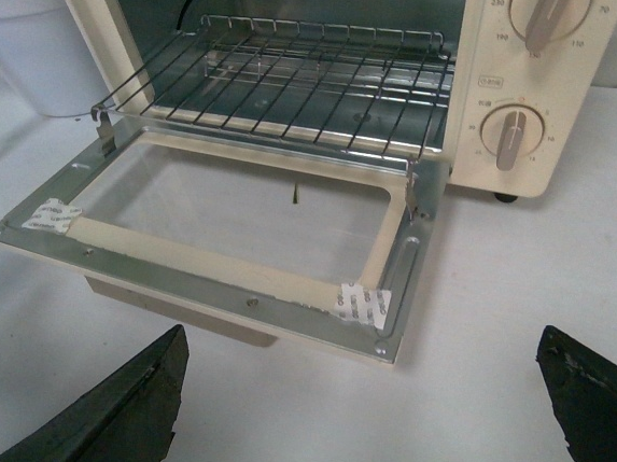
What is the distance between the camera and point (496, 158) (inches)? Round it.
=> 10 inches.
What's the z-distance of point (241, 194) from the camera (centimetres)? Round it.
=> 37 centimetres.
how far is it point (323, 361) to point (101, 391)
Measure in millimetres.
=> 195 millimetres.
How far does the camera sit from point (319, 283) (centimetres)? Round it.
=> 25 centimetres.
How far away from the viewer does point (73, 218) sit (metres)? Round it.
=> 0.31 metres.
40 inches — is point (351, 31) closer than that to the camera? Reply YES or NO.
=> YES.
